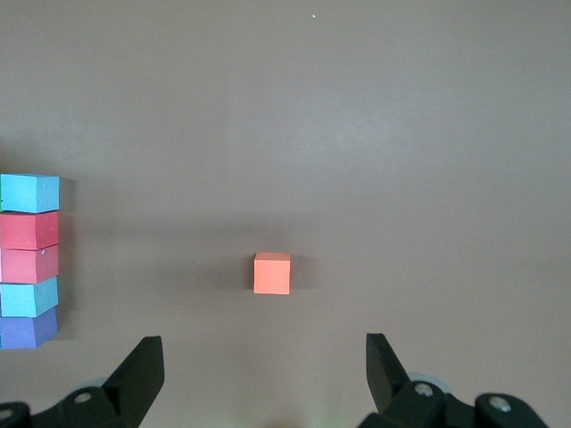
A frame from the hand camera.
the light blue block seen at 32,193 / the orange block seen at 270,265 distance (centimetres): 42
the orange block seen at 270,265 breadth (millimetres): 60
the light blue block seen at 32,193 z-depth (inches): 23
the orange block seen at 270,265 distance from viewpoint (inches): 23
